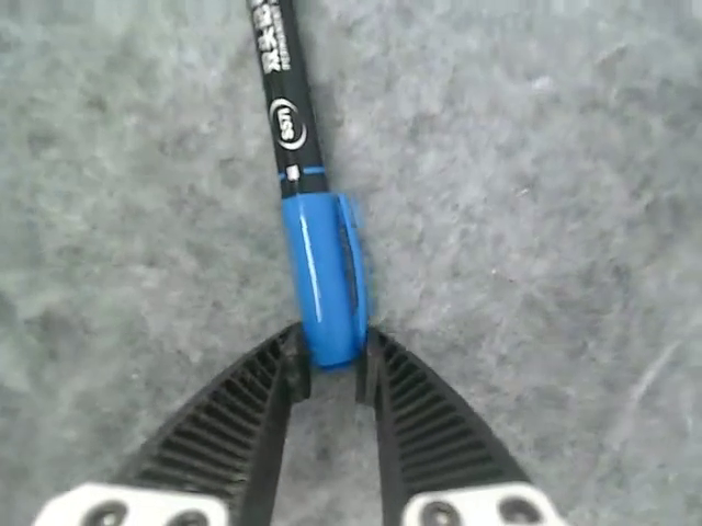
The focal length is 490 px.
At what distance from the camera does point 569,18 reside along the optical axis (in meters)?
0.146

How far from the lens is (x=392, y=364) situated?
0.118 meters

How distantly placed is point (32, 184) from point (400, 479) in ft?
0.443

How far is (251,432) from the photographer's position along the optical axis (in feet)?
0.314

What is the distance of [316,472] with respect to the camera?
14.7cm

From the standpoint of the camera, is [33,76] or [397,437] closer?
[397,437]

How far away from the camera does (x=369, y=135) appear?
14.6 centimetres

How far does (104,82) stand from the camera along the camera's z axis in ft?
0.481

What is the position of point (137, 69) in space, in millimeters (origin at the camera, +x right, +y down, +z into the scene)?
(-66, -57, 146)

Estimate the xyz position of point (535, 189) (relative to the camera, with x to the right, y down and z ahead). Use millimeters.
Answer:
(52, -22, 146)

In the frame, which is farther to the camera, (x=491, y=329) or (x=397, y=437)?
(x=491, y=329)

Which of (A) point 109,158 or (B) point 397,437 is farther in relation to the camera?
(A) point 109,158

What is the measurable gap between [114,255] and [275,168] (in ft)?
0.178

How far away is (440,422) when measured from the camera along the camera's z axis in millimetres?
99

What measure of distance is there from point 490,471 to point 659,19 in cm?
14.0

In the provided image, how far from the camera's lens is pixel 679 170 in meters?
0.146

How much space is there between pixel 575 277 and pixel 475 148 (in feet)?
0.158

